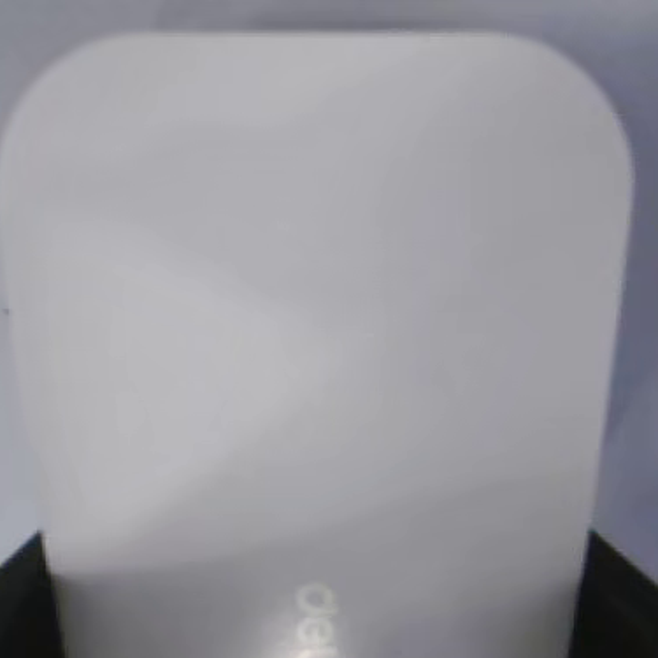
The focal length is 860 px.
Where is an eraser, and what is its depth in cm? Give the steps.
Position in the image: (318, 404)
Edges: (30, 437), (600, 437)
Apparent size = 600 - 30 = 570 px
Actual size ≈ 6.0 cm
Distance = focal length * actual size / apparent size = 860 * 6.0 / 570 = 9.1 cm
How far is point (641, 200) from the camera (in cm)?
11.0
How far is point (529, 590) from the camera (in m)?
0.096
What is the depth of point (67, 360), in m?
0.088
